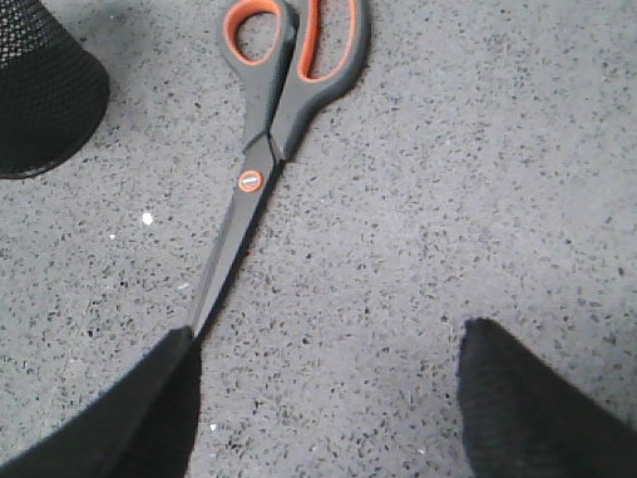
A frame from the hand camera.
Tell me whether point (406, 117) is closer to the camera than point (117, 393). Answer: No
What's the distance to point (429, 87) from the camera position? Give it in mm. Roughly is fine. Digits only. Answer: 278
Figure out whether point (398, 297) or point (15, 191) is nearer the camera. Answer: point (398, 297)
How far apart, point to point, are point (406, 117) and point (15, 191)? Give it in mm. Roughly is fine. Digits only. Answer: 198
